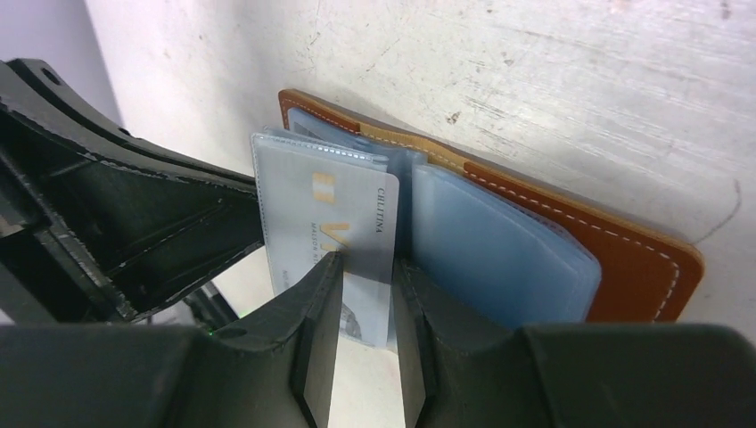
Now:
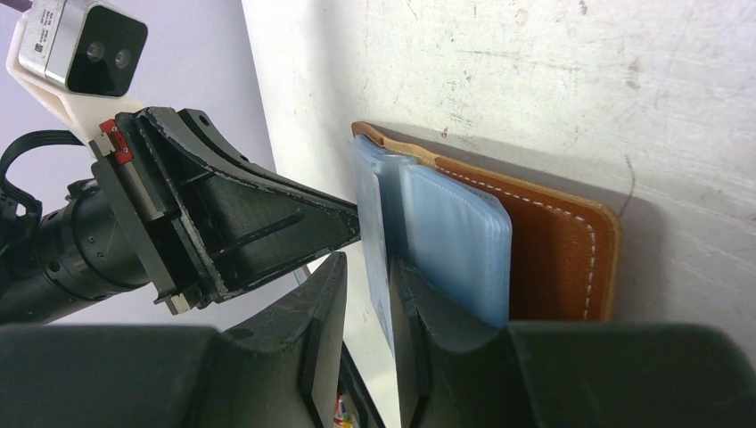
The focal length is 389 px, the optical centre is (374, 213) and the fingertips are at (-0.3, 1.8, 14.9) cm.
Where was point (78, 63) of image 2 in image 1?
out of view
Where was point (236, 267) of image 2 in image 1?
[141, 280]
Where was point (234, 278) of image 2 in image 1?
[142, 294]
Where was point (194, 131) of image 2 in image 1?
[47, 97]
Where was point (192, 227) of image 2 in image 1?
[72, 240]
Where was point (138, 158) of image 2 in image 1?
out of view
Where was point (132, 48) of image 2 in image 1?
out of view
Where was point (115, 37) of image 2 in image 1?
out of view
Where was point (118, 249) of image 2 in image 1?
out of view
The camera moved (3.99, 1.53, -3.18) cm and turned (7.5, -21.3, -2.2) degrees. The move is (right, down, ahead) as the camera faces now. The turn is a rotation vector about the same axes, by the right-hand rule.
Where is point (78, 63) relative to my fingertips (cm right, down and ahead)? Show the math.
In image 1: out of view, so can't triangulate
Estimated depth ≈ 17.6 cm
Right of the camera ≈ -13.7 cm
Down from the camera ≈ -6.9 cm
Offset = (right, down, depth) - fingertips = (-13.7, -6.9, 17.6) - (-0.3, 1.8, 14.9) = (-13.4, -8.7, 2.7) cm
Between the fingers? no
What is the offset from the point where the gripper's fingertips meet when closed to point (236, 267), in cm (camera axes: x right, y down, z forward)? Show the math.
In image 1: (141, 280)
Lens distortion: small
Corrected for the turn = (141, 280) rotated by (-7.5, 21.3, 2.2) degrees = (302, 316)
Parallax in x = 302 - 236 = 66 px
Pixels from centre = 302 - 374 = -72 px
Depth = (focal length × move right - pixels from centre × move ahead) / parallax = (389 × 3.99 - (-72) × (-3.18)) / 66 = (1552.11 - 228.96) / 66 = 1323.15 / 66 = 20.0 cm
Right of the camera = (x - centre x) × depth / focal length = (236 - 374) × 20.0 / 389 = -7.1 cm
Down from the camera = (y - centre y) × depth / focal length = (267 - 213) × 20.0 / 389 = 2.8 cm
Offset = (right, down, depth) - fingertips = (-7.1, 2.8, 20.0) - (-0.3, 1.8, 14.9) = (-6.8, 1.0, 5.1) cm
Between the fingers? no
